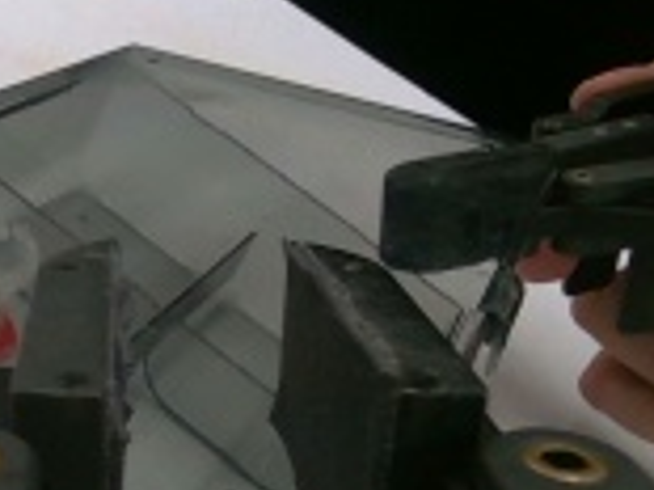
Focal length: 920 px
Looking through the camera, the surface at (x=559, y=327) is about 403 millimetres away.
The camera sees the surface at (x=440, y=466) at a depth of 79 millimetres.
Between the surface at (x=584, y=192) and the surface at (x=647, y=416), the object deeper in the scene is the surface at (x=647, y=416).
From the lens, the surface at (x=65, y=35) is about 373 millimetres away.
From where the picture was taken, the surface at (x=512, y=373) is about 352 millimetres away.
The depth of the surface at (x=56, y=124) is 244 millimetres.
